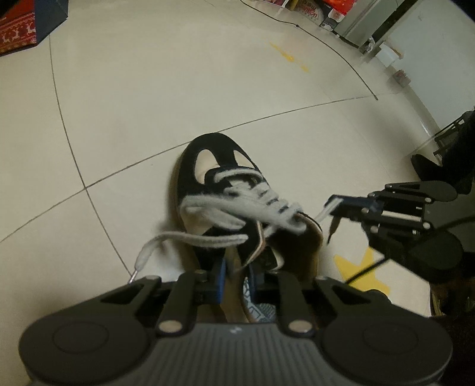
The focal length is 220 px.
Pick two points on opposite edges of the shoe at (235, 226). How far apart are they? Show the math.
Actual span ≈ 14.2 cm
Edges: (176, 201), (317, 262)
Span in the image = √((317 - 176)² + (262 - 201)²) = 154 px
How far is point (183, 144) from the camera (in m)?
0.275
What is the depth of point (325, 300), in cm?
7.2
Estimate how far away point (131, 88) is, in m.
0.279
